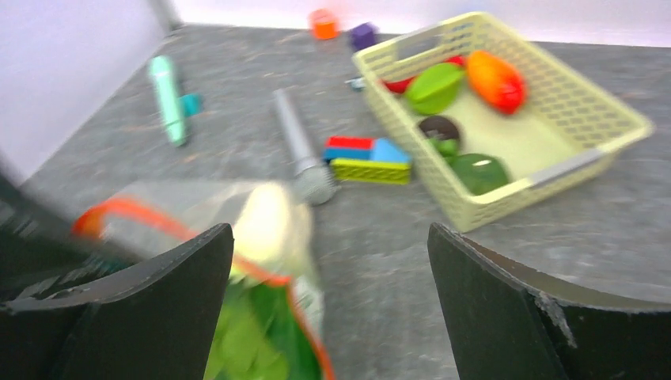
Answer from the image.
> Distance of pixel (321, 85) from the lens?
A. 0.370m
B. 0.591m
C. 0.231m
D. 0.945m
B. 0.591m
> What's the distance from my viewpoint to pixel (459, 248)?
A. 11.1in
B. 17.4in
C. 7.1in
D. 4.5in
D. 4.5in
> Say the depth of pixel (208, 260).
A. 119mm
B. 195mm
A. 119mm
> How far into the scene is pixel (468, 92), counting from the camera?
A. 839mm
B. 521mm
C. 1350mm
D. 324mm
B. 521mm
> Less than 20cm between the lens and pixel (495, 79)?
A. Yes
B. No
B. No
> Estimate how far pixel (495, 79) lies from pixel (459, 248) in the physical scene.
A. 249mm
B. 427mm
B. 427mm
